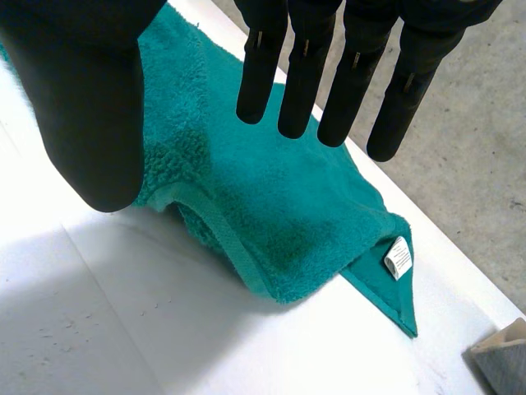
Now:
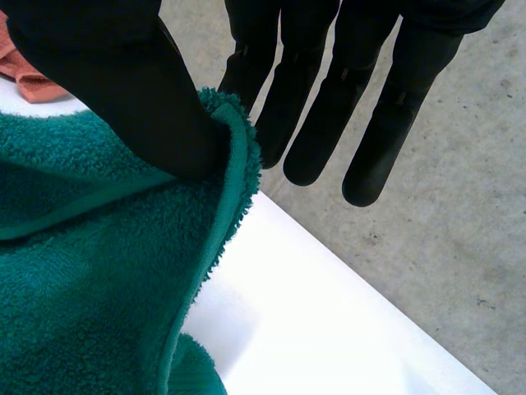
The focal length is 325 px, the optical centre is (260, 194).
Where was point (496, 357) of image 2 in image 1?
[520, 265]
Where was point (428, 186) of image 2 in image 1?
[476, 69]
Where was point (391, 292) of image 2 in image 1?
[414, 190]
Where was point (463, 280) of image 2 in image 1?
[499, 179]
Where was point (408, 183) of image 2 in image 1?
[452, 65]
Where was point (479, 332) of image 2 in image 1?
[506, 237]
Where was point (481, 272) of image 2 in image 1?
[522, 171]
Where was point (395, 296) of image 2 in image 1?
[418, 195]
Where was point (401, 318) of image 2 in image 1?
[419, 214]
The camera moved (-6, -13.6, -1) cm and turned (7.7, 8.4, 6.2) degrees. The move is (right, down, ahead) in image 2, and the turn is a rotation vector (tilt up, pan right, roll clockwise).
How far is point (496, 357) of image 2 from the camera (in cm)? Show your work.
In image 1: (520, 265)
Lens distortion: small
Corrected for the turn = (520, 265) rotated by (-7.7, -8.4, -6.2) degrees = (464, 278)
Shift in y = 278 - 357 = -79 px
Pixels from centre = 278 - 194 = 84 px
Depth = (focal length * move down - pixels from centre * move ahead) / shift = (325 * (-13.6) - 84 * (-1)) / (-79) = (-4420 - (-84)) / (-79) = -4336 / (-79) = 54.9 cm
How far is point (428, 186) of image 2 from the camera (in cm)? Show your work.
In image 1: (476, 69)
Lens distortion: small
Corrected for the turn = (476, 69) rotated by (-7.7, -8.4, -6.2) degrees = (395, 107)
Shift in y = 107 - 186 = -79 px
Pixels from centre = 107 - 194 = -87 px
Depth = (focal length * move down - pixels from centre * move ahead) / shift = (325 * (-13.6) - (-87) * (-1)) / (-79) = (-4420 - 87) / (-79) = -4507 / (-79) = 57.1 cm
